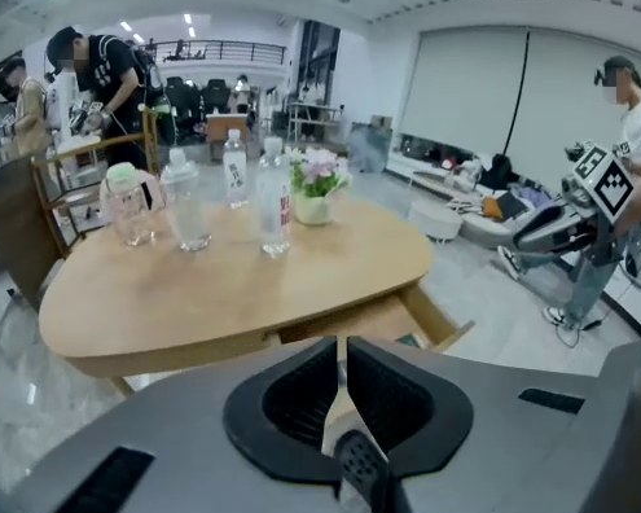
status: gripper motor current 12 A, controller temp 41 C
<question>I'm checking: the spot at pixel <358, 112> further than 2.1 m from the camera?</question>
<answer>Yes.</answer>
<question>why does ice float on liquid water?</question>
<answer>Ice is less dense than liquid water because its molecules spread into an open crystal structure when it freezes.</answer>
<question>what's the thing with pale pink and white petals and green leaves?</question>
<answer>a bunch of flowers</answer>
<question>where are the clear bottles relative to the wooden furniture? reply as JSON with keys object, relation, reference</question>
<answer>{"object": "clear bottles", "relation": "on", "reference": "wooden table"}</answer>
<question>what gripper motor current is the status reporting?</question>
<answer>12 A</answer>
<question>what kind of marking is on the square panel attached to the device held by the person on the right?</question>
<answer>black and white fiducial-style pattern</answer>
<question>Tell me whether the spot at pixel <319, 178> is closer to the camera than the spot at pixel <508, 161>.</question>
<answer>Yes.</answer>
